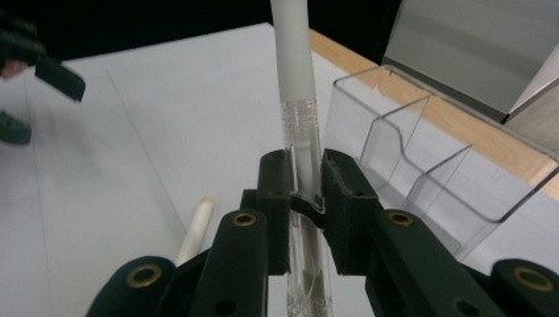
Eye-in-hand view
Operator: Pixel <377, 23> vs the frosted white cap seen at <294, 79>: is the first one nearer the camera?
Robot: no
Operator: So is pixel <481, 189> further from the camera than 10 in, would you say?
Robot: no
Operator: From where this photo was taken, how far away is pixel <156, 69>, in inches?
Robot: 16.0 in
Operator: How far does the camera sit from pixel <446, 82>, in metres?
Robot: 1.551 m
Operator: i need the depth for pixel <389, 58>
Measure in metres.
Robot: 1.782 m
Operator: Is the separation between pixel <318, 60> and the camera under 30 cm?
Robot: no
